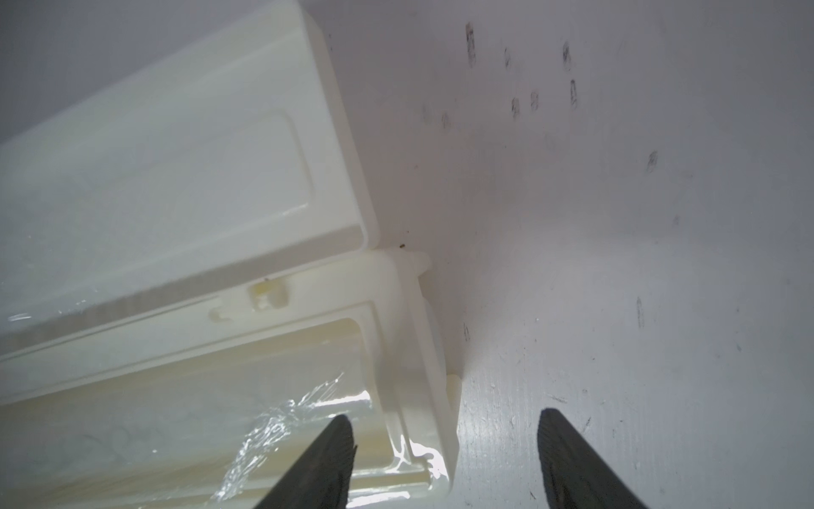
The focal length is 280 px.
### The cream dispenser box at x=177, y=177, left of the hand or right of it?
left

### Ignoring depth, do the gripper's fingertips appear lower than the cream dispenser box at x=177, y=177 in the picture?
yes

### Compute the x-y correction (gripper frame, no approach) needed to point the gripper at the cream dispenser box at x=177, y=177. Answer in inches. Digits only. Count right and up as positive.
-5, 2

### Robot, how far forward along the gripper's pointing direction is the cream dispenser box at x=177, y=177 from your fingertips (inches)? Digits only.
4

